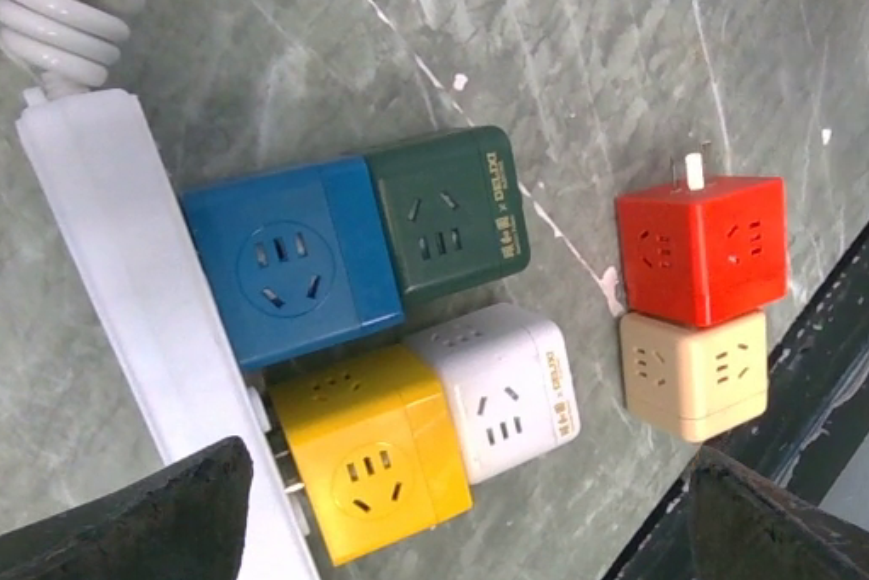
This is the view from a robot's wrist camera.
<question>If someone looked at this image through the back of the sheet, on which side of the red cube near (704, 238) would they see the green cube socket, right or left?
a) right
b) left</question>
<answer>a)</answer>
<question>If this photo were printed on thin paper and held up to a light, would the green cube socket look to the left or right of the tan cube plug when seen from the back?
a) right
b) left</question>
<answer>a)</answer>
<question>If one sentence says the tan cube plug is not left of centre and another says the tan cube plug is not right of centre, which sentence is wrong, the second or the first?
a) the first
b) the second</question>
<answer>b)</answer>
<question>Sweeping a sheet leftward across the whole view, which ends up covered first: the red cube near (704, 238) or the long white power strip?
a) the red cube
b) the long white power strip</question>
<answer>a)</answer>
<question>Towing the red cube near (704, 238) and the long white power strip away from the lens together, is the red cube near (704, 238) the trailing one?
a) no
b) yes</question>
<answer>a)</answer>
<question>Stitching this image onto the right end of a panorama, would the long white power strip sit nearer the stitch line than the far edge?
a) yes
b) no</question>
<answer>a)</answer>
